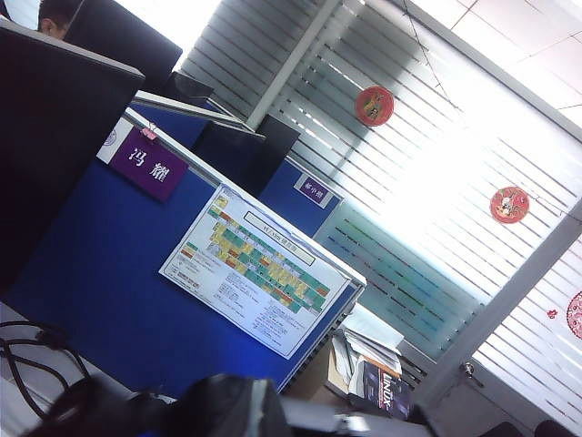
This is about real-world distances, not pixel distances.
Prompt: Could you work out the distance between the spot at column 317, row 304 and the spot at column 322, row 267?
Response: 0.07 m

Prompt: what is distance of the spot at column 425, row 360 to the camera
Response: 1.83 m

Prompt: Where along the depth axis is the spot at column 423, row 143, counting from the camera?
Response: 1.76 m

